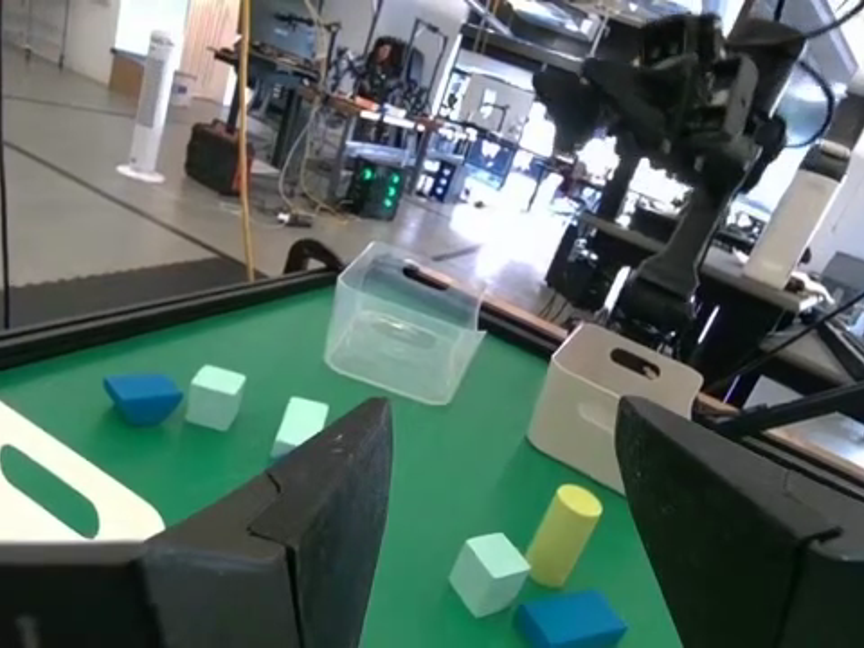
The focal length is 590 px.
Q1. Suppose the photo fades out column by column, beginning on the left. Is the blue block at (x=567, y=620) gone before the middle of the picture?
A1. no

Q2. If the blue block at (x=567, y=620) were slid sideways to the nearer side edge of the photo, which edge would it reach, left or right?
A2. right

